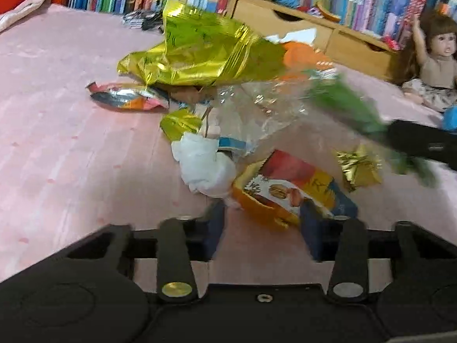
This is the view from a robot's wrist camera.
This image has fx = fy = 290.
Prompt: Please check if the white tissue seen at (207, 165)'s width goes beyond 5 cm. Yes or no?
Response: No

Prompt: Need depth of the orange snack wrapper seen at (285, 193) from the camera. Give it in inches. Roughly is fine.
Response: I'd say 7 in.

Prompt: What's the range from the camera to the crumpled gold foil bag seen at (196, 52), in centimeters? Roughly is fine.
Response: It's 21 cm away.

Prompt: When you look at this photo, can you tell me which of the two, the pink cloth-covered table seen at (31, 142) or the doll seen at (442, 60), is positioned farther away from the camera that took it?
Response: The doll, I'd say.

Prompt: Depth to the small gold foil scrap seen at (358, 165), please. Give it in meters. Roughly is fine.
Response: 0.24 m, roughly.

